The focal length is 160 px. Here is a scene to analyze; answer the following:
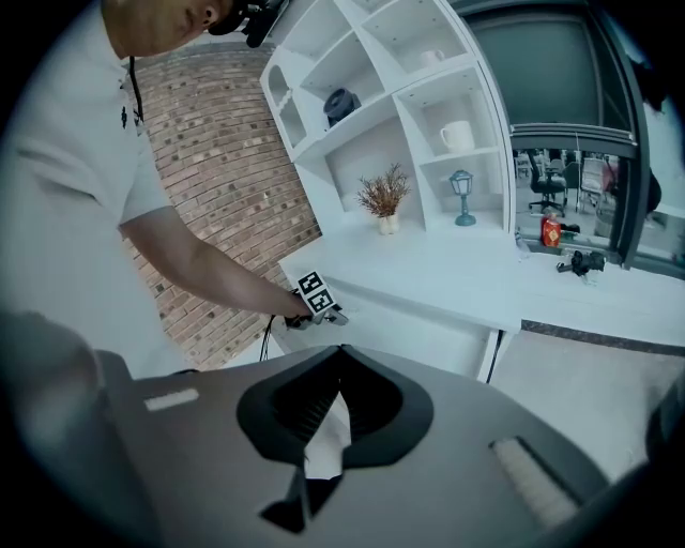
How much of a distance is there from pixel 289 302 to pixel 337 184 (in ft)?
3.212

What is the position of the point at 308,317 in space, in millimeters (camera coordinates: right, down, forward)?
(-88, 126, 402)

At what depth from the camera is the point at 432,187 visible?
0.550m

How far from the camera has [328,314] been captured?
0.423 meters

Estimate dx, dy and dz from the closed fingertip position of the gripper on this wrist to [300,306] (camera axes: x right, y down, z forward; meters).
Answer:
(-0.099, 0.042, 0.283)

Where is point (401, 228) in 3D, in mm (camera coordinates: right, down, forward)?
(262, -178, 682)

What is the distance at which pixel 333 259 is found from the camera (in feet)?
2.174

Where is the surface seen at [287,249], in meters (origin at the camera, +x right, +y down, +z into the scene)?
(-0.376, -0.127, 1.060)

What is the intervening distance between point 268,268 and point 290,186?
1.866 feet

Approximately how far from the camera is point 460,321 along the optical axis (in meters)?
0.315

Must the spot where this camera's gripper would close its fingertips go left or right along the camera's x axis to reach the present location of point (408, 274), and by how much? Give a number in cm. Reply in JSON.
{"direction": "right", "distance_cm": 17.7}

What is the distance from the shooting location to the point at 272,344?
1.053m

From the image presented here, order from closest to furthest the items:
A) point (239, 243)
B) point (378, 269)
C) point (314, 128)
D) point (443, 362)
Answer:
1. point (443, 362)
2. point (378, 269)
3. point (314, 128)
4. point (239, 243)

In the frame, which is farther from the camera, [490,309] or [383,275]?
[383,275]

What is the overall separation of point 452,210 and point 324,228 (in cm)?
75.9

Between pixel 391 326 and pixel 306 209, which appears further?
pixel 306 209

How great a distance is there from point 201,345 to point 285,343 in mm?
732

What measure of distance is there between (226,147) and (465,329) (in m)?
1.345

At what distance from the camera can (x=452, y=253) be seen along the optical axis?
397 mm

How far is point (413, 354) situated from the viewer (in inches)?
13.05

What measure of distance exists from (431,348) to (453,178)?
51.3 centimetres

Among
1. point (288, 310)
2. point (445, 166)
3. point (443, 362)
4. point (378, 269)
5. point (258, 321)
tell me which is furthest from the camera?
point (258, 321)

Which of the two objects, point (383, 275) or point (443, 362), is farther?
point (383, 275)

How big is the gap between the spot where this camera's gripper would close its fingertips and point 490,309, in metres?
0.288

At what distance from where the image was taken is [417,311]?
1.312ft

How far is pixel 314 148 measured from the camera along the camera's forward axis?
0.746m

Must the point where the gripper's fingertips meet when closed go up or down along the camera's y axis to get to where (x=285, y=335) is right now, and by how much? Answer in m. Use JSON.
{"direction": "down", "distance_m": 0.184}
